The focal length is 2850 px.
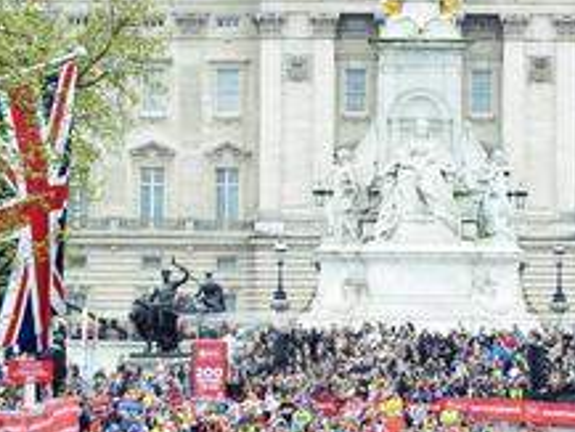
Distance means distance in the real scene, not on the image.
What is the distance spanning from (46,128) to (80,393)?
27060 millimetres

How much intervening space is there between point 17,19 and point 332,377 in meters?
27.1

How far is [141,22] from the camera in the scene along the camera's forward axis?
61.5 m

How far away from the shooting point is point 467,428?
5781 cm

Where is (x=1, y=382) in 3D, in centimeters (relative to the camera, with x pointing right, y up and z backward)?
(-596, -348, -6008)

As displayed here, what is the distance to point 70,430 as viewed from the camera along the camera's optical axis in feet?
176

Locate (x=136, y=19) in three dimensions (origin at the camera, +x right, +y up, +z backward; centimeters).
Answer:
(-320, 416, -6077)

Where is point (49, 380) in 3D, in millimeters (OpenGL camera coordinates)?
(-4796, -3309, -57941)

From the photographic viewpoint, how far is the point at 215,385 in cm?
6644

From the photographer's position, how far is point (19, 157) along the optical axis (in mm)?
42223

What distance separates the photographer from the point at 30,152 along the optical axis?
4237 centimetres

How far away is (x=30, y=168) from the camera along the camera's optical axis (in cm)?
4200

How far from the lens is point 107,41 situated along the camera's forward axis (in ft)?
198

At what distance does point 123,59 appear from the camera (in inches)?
2428
